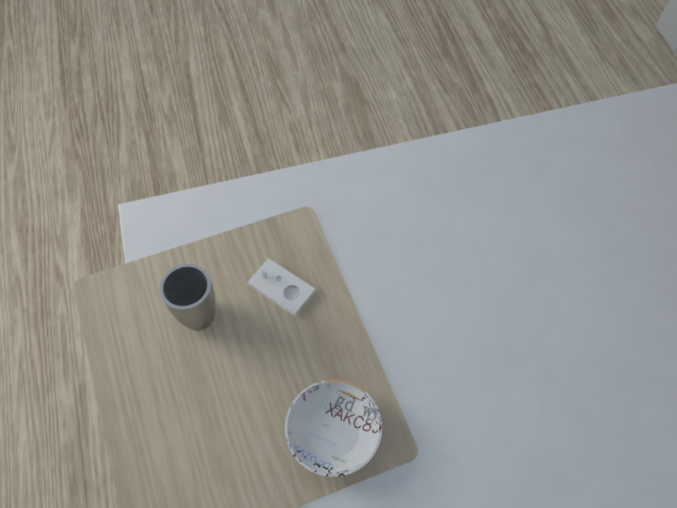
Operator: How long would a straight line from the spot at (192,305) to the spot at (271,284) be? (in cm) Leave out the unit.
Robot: 12
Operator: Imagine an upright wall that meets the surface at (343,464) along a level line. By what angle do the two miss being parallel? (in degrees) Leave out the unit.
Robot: 49
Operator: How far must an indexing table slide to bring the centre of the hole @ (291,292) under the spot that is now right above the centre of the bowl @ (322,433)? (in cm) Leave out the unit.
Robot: 18
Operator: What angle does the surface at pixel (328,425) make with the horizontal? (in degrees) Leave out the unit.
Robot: 0
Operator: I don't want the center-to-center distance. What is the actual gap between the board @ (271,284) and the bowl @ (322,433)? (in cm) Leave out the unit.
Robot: 10
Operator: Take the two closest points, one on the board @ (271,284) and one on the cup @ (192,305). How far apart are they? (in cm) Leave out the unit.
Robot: 5
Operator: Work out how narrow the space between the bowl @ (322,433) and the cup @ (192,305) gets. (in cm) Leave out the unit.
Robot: 14
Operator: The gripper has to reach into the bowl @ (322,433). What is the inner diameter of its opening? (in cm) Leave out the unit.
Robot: 10
